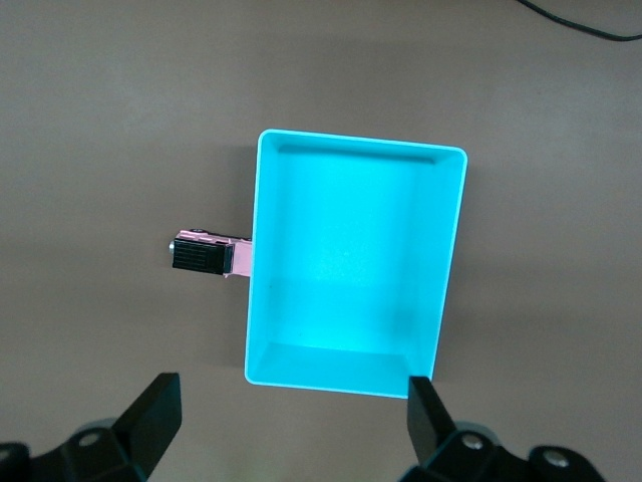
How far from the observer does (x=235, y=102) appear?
1.738 feet

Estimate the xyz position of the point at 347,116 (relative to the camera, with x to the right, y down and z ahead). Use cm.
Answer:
(3.3, -17.1, 53.0)

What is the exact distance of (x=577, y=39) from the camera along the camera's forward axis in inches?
19.91

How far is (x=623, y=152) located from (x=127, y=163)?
69.2cm

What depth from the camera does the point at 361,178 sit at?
0.543 m

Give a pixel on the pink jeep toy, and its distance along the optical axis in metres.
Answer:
[205, 253], 0.521 metres

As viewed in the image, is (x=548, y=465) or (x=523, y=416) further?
(x=523, y=416)

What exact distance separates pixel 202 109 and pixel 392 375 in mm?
452

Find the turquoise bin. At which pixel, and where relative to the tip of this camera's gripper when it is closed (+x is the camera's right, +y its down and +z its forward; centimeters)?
(350,262), offset (5.0, -3.1, 40.1)

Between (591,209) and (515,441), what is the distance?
0.377m

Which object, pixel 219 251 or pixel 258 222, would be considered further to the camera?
pixel 219 251

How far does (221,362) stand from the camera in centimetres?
60.2

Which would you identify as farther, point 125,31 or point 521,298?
point 521,298

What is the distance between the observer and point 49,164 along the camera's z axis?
1.808ft

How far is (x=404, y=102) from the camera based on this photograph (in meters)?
0.525

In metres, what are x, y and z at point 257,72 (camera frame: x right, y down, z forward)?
(-0.089, -0.229, 0.522)

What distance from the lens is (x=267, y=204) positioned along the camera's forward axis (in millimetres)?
502

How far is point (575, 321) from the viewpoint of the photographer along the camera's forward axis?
57.5 cm

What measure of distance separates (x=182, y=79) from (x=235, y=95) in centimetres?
7.5
